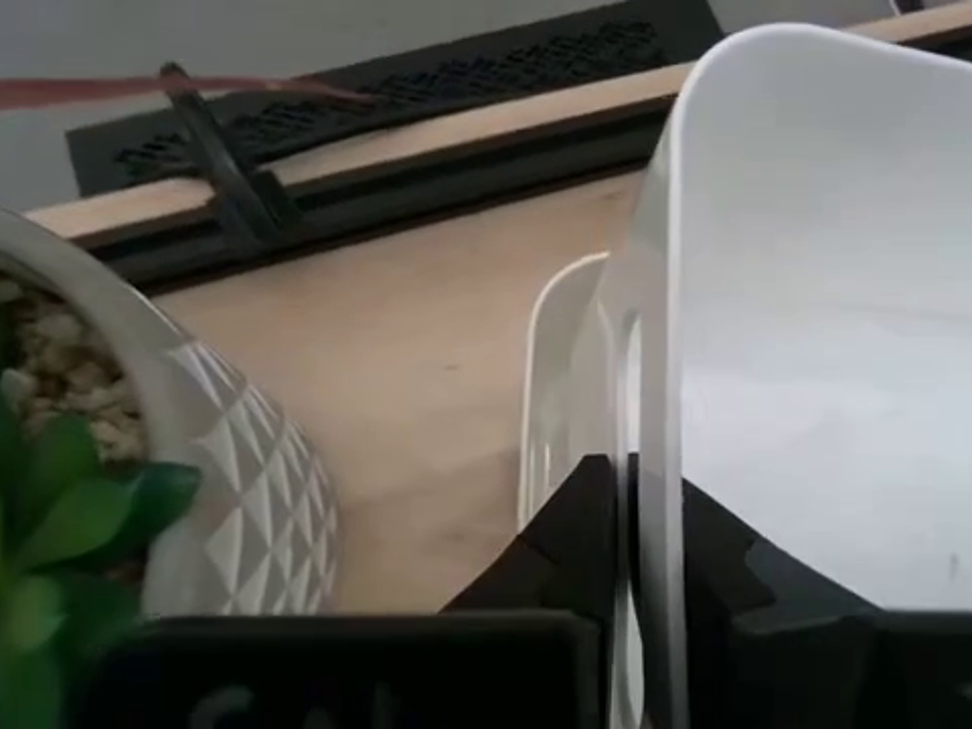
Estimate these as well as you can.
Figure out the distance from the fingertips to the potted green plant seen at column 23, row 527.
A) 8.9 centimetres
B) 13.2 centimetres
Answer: A)
